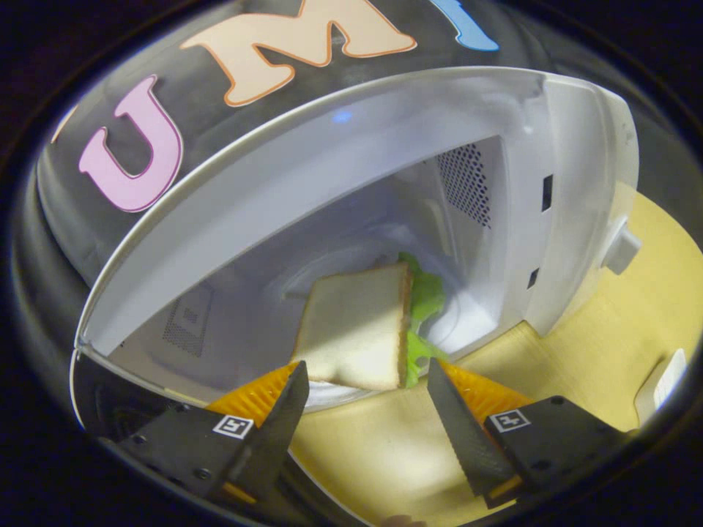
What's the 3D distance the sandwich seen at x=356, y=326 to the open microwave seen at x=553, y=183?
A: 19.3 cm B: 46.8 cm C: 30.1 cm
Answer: A: 19.3 cm
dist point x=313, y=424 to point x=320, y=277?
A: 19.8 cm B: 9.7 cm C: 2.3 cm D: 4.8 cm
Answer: A: 19.8 cm
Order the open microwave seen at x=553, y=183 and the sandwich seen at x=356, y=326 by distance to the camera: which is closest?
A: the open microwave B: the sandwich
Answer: A: the open microwave
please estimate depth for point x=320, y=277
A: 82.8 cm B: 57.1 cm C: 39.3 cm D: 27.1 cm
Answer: D: 27.1 cm
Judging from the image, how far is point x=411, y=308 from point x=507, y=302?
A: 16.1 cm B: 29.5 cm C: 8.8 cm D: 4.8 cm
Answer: C: 8.8 cm
